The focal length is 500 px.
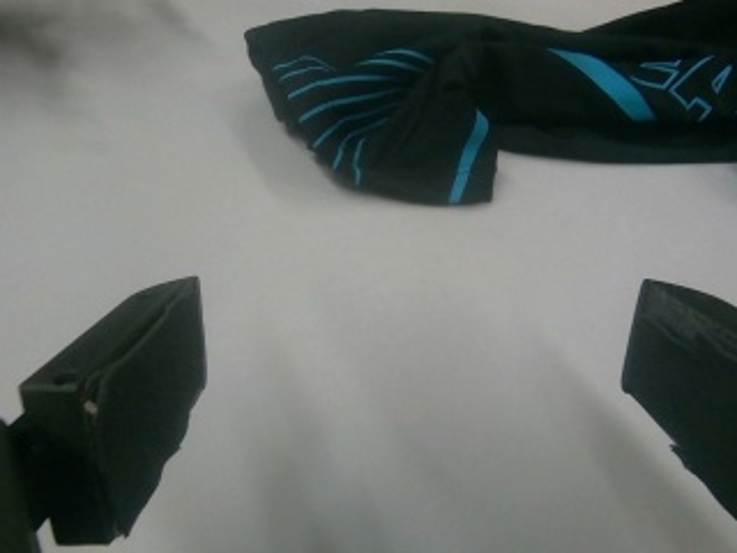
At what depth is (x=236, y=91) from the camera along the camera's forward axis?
11.11 inches

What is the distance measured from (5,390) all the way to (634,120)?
27.9cm

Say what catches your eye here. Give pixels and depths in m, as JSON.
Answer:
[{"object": "garment", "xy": [521, 97], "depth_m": 0.236}]

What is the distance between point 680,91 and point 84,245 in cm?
27.4

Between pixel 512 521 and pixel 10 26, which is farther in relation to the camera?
pixel 10 26

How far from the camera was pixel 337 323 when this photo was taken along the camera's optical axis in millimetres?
175

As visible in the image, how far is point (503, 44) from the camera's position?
22.8 centimetres

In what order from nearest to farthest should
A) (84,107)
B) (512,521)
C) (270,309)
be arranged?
(512,521), (270,309), (84,107)

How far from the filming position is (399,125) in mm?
217

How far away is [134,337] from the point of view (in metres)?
0.072

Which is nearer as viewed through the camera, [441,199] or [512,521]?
[512,521]

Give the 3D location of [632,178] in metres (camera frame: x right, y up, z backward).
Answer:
(0.122, 0.045, -0.232)

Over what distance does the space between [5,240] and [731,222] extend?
303mm

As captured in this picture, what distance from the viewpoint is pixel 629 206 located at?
219 millimetres

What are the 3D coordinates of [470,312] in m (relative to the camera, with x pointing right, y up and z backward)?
(0.037, -0.013, -0.180)

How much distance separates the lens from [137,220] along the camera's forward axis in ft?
0.688

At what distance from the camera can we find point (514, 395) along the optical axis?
15.8cm

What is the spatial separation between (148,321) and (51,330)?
12.4 cm
